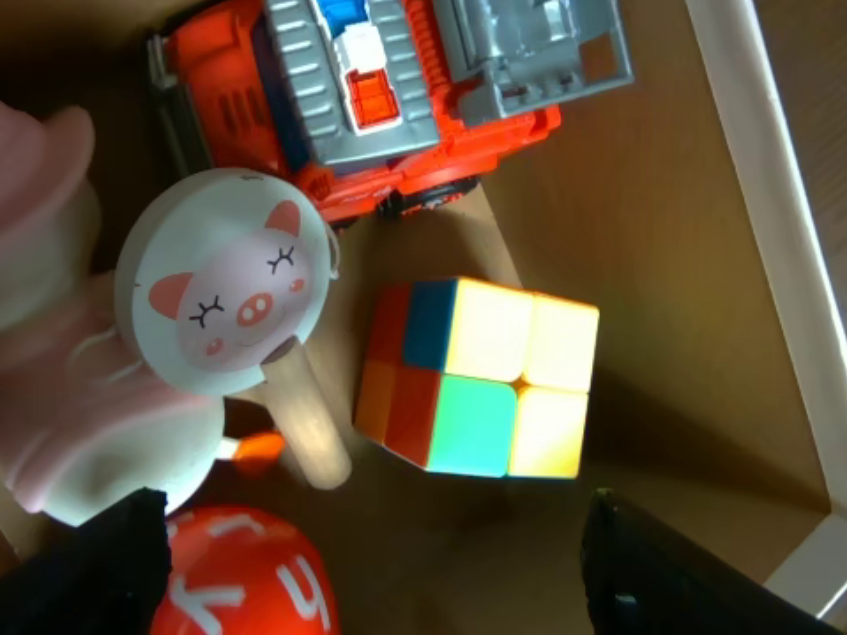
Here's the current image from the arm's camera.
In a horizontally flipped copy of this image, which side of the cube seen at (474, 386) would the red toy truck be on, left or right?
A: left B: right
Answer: B
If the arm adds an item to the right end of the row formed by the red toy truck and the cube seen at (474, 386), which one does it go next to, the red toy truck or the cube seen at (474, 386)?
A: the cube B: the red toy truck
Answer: A
